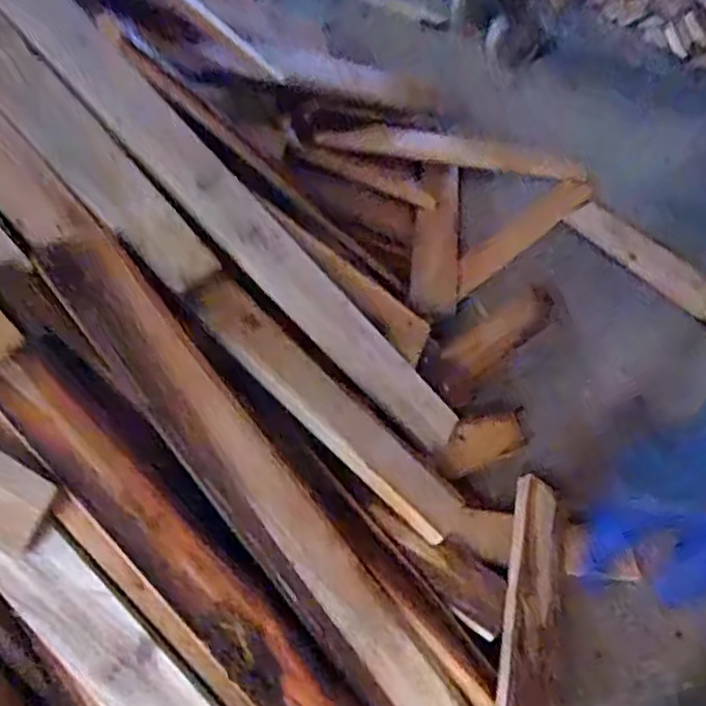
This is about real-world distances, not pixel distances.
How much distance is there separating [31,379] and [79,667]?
189 mm

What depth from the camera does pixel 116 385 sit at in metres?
0.484

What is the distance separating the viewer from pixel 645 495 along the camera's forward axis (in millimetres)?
674

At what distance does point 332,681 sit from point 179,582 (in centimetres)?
12.6

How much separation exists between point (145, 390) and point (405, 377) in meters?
0.289

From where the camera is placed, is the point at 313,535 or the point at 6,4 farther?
the point at 6,4

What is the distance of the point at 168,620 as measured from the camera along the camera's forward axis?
42.4 cm

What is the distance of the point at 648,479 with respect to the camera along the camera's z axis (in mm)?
690

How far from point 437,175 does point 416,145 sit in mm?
53

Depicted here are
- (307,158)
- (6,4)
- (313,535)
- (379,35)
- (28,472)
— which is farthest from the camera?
(379,35)

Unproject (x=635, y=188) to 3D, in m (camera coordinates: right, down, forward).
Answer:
(0.429, -0.247, 1.045)

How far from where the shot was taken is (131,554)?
0.426 m

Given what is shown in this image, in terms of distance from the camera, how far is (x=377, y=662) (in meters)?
0.460

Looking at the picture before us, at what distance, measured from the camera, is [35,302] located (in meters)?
0.490

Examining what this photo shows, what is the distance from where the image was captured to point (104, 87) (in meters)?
0.584

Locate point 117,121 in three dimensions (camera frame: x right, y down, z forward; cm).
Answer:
(-20.5, -20.0, 59.9)

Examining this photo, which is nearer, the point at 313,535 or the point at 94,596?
the point at 94,596

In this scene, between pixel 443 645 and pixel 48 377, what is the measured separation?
0.347 m

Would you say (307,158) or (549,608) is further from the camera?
(307,158)

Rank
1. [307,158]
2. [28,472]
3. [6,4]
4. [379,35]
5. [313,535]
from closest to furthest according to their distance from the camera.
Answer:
1. [28,472]
2. [313,535]
3. [6,4]
4. [307,158]
5. [379,35]

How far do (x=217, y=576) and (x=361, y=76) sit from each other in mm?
929

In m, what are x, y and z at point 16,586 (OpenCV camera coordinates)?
(-0.213, 0.148, 0.410)

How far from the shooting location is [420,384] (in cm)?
70.6
